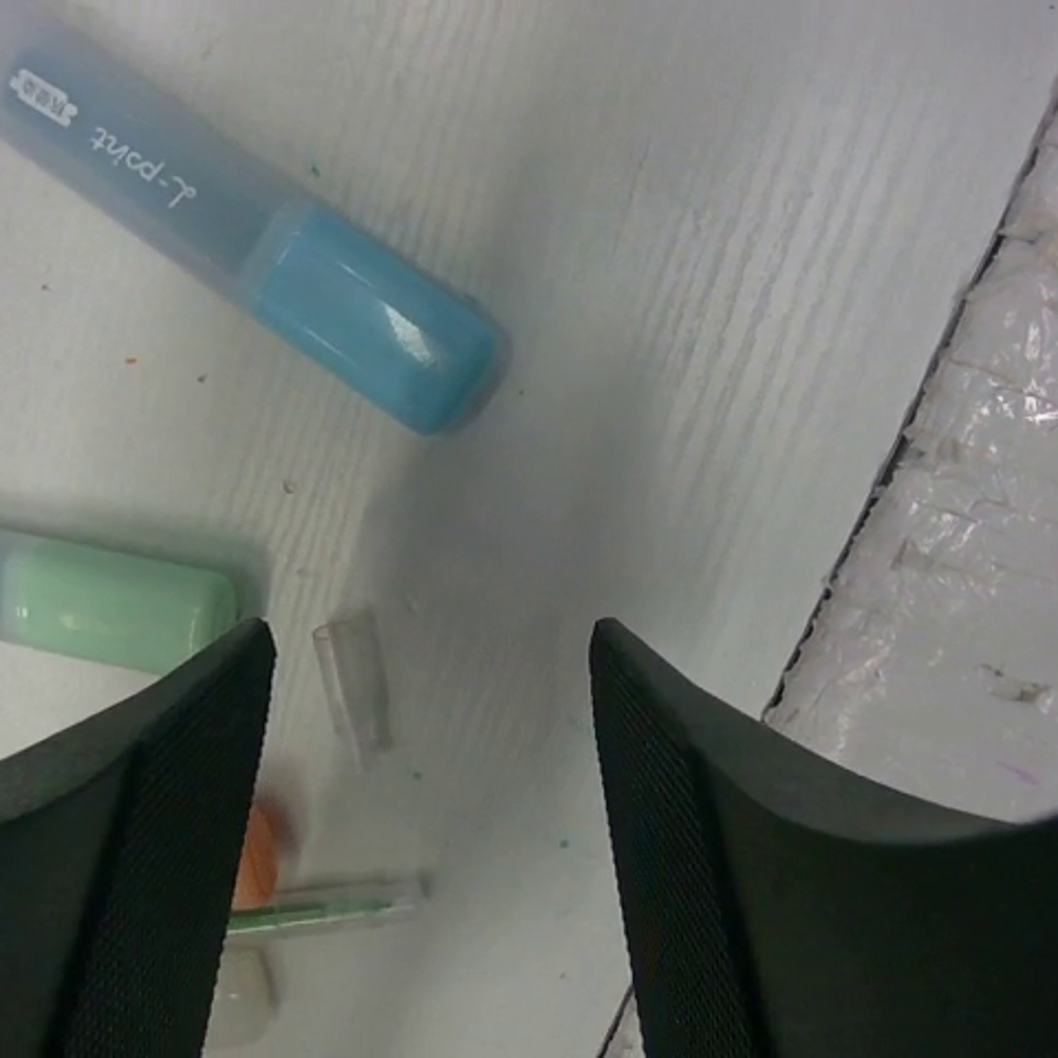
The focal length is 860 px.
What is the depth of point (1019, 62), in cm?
14.5
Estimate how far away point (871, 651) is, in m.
0.170
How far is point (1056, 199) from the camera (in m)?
0.147
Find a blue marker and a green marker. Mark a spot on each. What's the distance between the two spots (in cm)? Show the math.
Blue marker: pixel (27, 76), depth ≈ 15.0 cm
Green marker: pixel (76, 600), depth ≈ 17.2 cm
Difference in the image plane ≈ 9.4 cm
Depth difference = 17.2 − 15.0 = 2.2 cm
Distance = √(difference in the image plane² + depth difference²) = √(9.4² + 2.2²) = 9.7 cm
